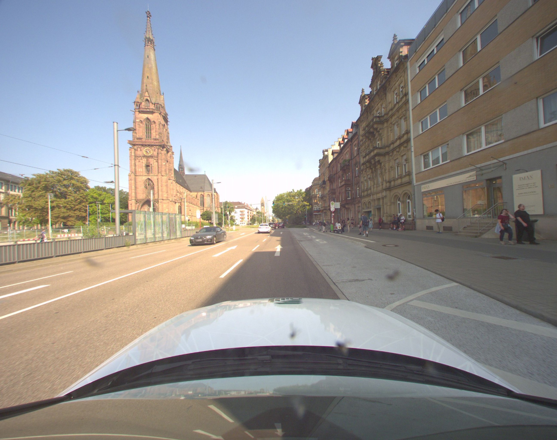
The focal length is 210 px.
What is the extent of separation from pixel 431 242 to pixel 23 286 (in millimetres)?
15901

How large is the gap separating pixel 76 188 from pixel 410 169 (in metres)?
81.8

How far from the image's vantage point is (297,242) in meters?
15.8

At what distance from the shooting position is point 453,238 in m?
12.2

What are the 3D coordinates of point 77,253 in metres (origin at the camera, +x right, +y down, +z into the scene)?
(-11.80, 1.97, 12.01)

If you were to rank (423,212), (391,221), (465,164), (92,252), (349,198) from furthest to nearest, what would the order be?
(349,198) > (391,221) > (423,212) > (465,164) > (92,252)

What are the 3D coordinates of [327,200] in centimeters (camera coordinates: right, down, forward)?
(1278, -496, 5916)

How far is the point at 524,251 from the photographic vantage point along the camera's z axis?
7822 mm

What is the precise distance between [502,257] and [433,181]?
13.0 metres

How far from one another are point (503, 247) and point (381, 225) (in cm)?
1716

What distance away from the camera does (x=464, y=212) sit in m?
14.7

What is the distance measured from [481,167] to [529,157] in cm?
266

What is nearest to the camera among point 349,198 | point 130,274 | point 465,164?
point 130,274

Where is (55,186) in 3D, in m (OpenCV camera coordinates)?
(-62.70, -8.70, 57.46)

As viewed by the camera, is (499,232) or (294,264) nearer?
(294,264)

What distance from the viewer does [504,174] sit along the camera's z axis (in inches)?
477

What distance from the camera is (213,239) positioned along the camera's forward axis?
16.0 meters

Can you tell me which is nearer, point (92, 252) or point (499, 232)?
point (499, 232)

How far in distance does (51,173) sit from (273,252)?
78065 mm

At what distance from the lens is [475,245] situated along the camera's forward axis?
958 cm

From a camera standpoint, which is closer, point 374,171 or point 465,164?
point 465,164

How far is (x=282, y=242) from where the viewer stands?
16080 mm

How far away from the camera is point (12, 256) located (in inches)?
345
